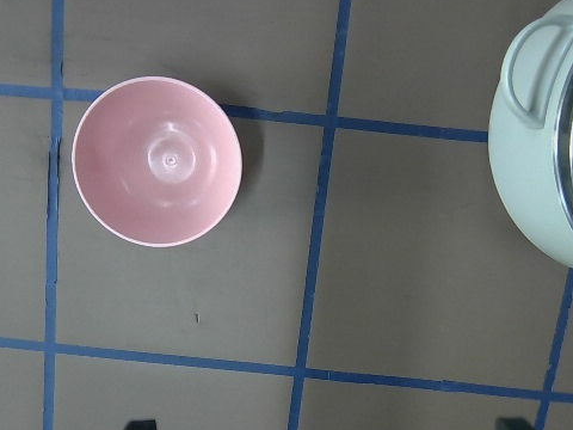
The distance from the camera to the surface at 351,296 comes out to 512 millimeters.
A string stretched from the surface at 232,171 to the surface at 357,100 would measure 126 millimeters.
The offset in depth of the surface at 466,326 relative to the surface at 92,134 is 74 millimeters.
From the lens, the surface at 232,171 is about 454 millimeters away.
